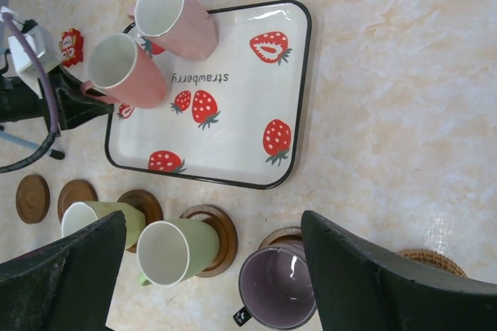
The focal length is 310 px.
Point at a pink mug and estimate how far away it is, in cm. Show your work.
Position in the image: (129, 91)
Opposite edges: (87, 60), (165, 81)
Apparent size = sqrt((165 - 87)^2 + (81 - 60)^2) = 81 px
True size: about 11.7 cm
Depth = focal length * true size / apparent size = 310 * 11.7 / 81 = 44.8 cm
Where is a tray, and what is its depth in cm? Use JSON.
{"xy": [224, 142], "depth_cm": 47.6}
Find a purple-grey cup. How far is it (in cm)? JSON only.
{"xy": [275, 284], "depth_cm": 40.9}
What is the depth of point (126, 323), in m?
0.550
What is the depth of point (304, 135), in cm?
42.4
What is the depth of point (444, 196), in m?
0.348
